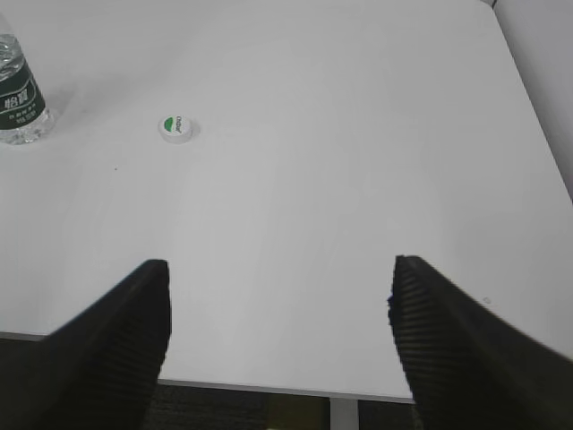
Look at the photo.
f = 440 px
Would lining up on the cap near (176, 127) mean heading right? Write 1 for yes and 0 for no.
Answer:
0
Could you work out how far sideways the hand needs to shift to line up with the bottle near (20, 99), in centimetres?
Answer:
Estimate: 23.4 centimetres left.
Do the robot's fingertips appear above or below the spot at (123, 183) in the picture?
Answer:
In the picture, the robot's fingertips are below the spot at (123, 183).
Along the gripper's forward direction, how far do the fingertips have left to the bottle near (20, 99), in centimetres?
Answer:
Roughly 31.0 centimetres ahead of the tips.
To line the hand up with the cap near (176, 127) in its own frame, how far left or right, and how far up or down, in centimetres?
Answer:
Go 10.6 centimetres left and 5.0 centimetres down.
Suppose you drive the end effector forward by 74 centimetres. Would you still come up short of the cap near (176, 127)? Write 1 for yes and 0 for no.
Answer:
0
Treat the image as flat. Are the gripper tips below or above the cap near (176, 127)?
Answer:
In the image, the gripper tips are below the cap near (176, 127).
